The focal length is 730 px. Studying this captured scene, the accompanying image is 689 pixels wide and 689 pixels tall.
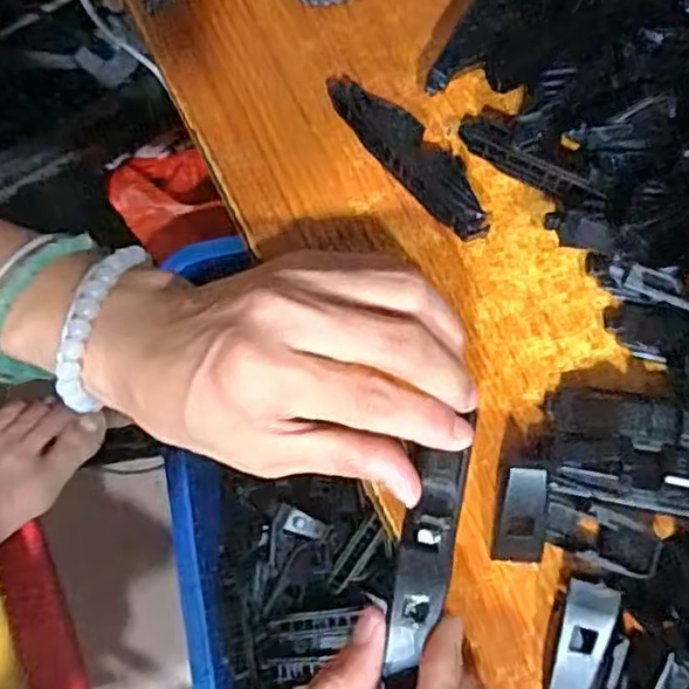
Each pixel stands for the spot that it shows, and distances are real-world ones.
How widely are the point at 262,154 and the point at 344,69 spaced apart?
0.164 feet

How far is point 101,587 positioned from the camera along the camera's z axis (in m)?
0.841

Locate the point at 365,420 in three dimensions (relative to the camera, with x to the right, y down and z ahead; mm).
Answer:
(8, 23, 236)

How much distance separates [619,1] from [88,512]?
77.6 cm

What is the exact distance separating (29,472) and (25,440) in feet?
0.064

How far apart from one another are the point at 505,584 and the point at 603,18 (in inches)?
8.26

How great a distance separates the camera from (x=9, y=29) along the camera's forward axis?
65.9cm

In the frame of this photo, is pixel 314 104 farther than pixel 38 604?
No

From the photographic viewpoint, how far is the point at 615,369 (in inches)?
10.60

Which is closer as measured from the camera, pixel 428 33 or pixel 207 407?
pixel 207 407

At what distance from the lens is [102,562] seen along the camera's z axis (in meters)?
0.850

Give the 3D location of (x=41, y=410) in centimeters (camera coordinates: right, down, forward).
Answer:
(-18.6, 3.8, 50.6)

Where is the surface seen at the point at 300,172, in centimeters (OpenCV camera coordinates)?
(-1.7, -7.0, 29.6)

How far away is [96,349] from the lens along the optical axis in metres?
0.275

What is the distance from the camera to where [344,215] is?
29.1 centimetres

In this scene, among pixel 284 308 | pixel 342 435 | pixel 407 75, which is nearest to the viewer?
pixel 284 308

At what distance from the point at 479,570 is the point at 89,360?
15.5cm

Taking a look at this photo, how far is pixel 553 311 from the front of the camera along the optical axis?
0.275 metres

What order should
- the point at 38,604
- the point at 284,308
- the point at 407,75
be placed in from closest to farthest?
1. the point at 284,308
2. the point at 407,75
3. the point at 38,604

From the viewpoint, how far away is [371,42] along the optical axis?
11.86 inches

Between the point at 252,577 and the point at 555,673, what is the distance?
1.282 feet

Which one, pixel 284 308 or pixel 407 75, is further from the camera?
pixel 407 75

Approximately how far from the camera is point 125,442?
76.1 cm
